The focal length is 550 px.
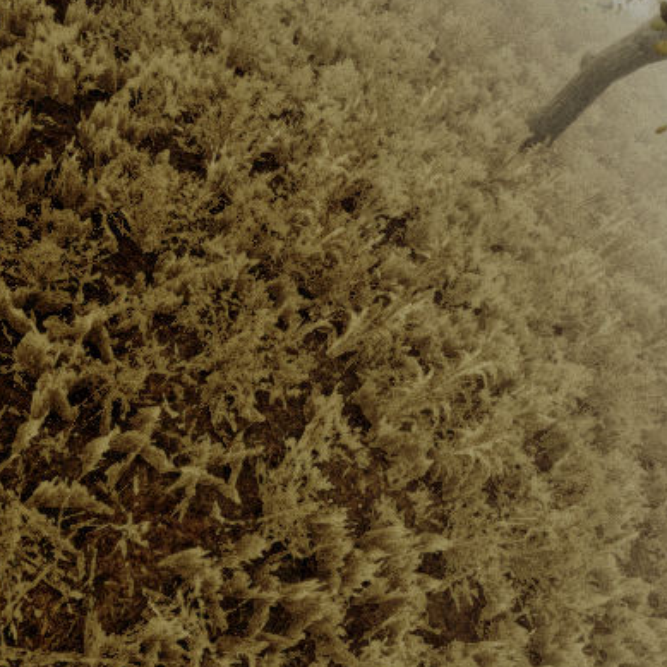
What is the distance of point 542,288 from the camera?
516cm

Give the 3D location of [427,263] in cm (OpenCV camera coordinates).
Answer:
(79, -59, 439)

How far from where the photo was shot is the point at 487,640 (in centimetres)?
373

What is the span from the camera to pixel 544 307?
506cm

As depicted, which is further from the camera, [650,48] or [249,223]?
[650,48]

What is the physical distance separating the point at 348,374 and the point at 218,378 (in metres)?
1.13

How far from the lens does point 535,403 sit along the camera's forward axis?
452 cm

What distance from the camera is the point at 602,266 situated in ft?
17.4

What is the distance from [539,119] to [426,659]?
5.72m

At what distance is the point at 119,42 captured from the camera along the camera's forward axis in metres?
4.24

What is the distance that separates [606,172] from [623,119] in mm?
2486

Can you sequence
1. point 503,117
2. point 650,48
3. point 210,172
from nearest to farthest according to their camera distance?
1. point 210,172
2. point 650,48
3. point 503,117

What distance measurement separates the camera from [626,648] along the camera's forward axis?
13.6ft

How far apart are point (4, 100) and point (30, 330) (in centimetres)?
137

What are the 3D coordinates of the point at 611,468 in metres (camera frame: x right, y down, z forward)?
(2.38, 1.13, 4.63)

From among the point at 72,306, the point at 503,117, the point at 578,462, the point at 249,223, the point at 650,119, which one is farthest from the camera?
the point at 650,119

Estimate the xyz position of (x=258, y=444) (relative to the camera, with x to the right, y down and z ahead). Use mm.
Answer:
(-438, 656, 3631)

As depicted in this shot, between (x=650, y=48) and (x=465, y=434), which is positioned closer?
(x=465, y=434)

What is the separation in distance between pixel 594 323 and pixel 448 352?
6.82ft

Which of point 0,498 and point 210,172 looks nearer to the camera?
point 0,498

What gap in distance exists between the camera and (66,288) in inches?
136

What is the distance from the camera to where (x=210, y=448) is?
3296 millimetres

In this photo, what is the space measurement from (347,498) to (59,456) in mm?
1675
